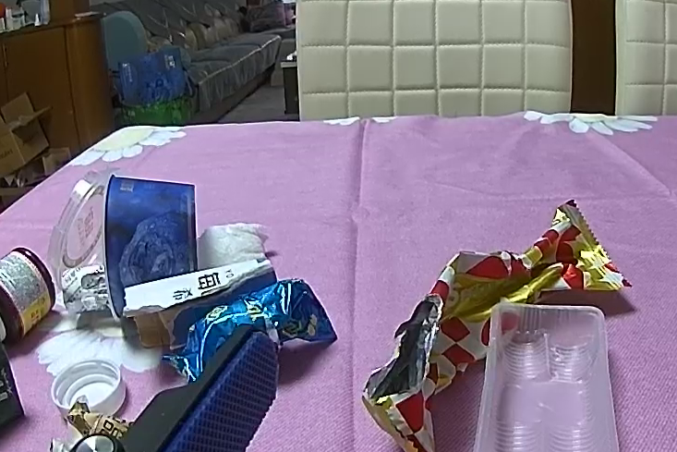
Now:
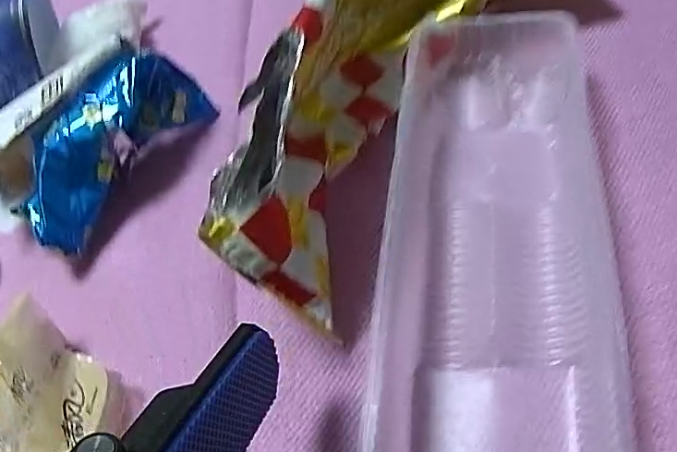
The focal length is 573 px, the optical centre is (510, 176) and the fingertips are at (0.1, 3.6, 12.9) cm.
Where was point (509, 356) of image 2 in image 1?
out of view
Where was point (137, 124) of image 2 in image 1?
[284, 329]
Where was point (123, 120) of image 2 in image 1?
[278, 323]
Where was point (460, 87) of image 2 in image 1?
[520, 351]
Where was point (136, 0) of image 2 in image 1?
[261, 231]
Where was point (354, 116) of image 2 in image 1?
[449, 358]
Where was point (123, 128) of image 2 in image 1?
[277, 328]
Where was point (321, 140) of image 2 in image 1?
[435, 367]
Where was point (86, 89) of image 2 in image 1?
[244, 291]
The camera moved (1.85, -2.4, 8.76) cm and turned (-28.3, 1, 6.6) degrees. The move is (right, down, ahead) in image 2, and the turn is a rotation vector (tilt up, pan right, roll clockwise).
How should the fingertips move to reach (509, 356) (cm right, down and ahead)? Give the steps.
Same point in image 1: out of view, so can't triangulate
Estimated depth ~ 13.1 cm
Right of the camera ~ 0.0 cm
Down from the camera ~ 4.3 cm
Offset = (right, down, depth) - fingertips = (0.0, 4.3, 13.1) - (0.1, 3.6, 12.9) = (-0.1, 0.7, 0.2) cm
Would the fingertips close on that exact spot? yes
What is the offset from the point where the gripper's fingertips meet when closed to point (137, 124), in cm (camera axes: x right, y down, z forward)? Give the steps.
Same point in image 1: (284, 329)
Lens distortion: too large to triangulate
Estimated depth ~ 16.2 cm
Right of the camera ~ -12.6 cm
Down from the camera ~ -1.7 cm
Offset = (right, down, depth) - fingertips = (-12.6, -1.7, 16.2) - (0.1, 3.6, 12.9) = (-12.7, -5.3, 3.3) cm
Would the fingertips close on that exact spot? no
